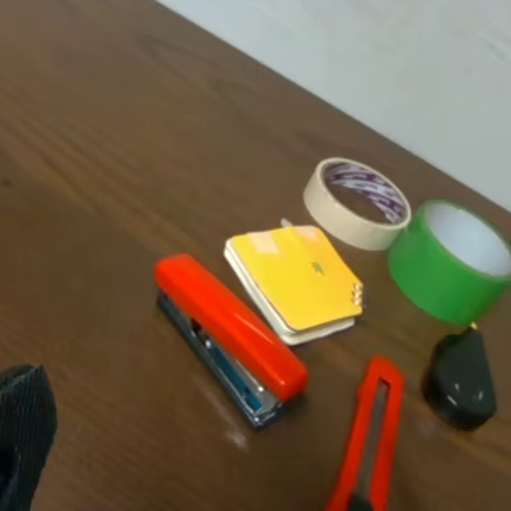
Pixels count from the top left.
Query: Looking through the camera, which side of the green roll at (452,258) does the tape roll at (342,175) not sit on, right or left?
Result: right
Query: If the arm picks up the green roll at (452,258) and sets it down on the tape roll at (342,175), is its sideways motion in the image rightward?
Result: no
